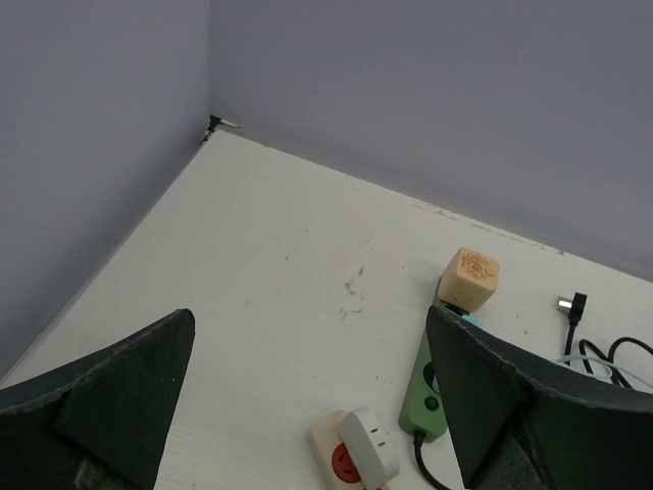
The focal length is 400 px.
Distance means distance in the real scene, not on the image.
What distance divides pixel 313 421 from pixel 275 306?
14.4 centimetres

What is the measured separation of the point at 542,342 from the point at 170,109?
0.639 metres

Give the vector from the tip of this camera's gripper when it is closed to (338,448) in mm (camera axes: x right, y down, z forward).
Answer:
(13, 165, 226)

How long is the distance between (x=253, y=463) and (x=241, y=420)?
0.044 m

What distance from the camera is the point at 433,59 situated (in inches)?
21.99

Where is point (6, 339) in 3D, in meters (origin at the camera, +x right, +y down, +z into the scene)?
(-0.338, 0.094, 0.407)

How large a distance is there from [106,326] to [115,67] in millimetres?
285

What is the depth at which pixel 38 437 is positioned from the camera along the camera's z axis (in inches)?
2.68

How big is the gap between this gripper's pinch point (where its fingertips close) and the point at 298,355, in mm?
335

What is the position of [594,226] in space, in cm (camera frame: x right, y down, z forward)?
(45.6, -3.9, 68.7)

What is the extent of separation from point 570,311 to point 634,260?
23.8 centimetres

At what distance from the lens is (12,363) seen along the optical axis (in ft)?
1.320

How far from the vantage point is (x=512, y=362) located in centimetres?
9.1

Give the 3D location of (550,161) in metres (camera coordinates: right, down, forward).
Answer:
(0.343, -0.136, 0.623)

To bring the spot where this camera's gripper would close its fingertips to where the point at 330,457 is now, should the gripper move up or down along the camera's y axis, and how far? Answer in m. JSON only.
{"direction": "down", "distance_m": 0.173}

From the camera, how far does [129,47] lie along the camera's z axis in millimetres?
444

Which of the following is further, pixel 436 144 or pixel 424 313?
pixel 436 144

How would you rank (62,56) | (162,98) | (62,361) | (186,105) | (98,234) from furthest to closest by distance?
(186,105), (162,98), (98,234), (62,361), (62,56)

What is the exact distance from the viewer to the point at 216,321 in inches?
18.47

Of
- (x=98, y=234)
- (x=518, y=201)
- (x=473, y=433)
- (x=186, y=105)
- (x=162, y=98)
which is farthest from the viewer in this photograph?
(x=518, y=201)

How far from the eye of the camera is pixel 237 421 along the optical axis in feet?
1.333

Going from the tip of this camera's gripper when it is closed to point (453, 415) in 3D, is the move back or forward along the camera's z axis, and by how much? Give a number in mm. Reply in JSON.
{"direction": "back", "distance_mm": 29}

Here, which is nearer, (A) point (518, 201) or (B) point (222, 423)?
(B) point (222, 423)

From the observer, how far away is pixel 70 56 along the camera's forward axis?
36.8 cm

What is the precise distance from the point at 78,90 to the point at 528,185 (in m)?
0.643

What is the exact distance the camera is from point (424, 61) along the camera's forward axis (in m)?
0.563

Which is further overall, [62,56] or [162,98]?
[162,98]
